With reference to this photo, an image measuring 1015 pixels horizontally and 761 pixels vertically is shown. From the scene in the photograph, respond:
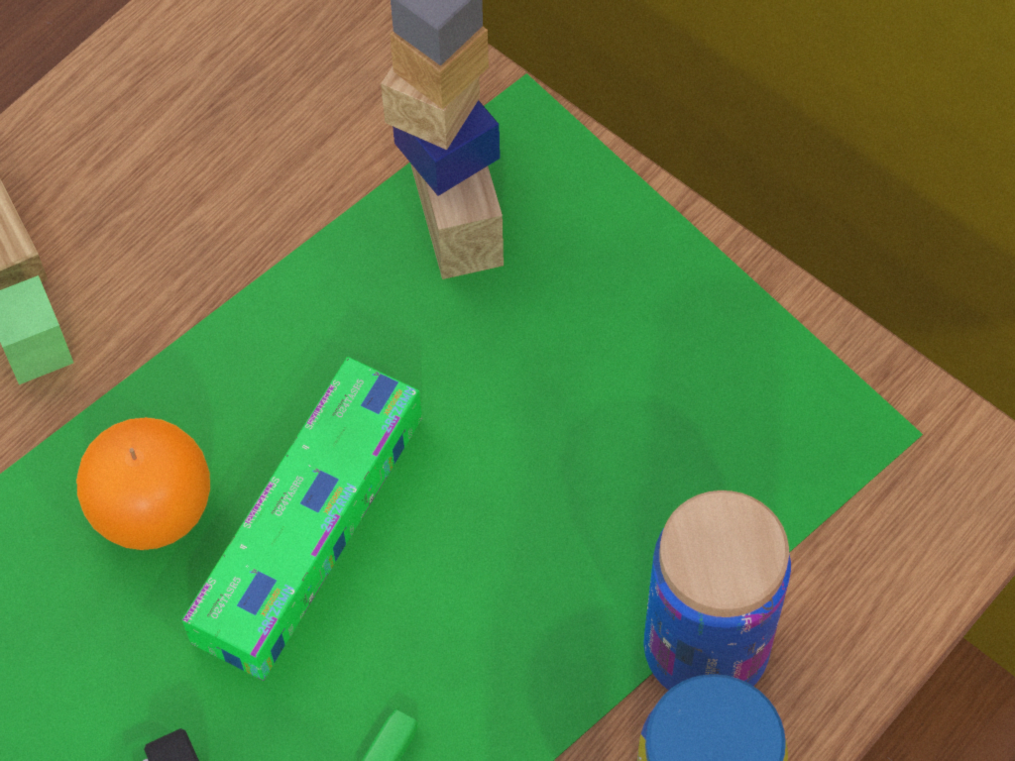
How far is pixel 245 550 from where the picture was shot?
124.3 cm

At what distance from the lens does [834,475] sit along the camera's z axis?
130.0cm

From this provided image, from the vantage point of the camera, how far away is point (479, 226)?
131.6cm

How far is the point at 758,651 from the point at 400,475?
0.238 metres

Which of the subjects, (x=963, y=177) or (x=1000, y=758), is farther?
(x=1000, y=758)

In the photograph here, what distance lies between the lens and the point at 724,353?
4.381 feet

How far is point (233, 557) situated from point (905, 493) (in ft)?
1.227

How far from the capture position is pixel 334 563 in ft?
4.193

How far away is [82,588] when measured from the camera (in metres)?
1.274

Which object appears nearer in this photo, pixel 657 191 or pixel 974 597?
pixel 974 597

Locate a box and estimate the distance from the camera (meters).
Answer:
(303,518), 1.251 meters

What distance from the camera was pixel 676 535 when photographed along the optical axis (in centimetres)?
113.3

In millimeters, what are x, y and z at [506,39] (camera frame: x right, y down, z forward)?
(-1, -267, 1815)

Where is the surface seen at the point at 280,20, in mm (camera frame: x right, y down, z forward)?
(-142, -224, 1446)

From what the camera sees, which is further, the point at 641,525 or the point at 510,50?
the point at 510,50

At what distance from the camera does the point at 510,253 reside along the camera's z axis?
1.367 m

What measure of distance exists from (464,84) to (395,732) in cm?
34.8

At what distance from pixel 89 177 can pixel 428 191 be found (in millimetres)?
220
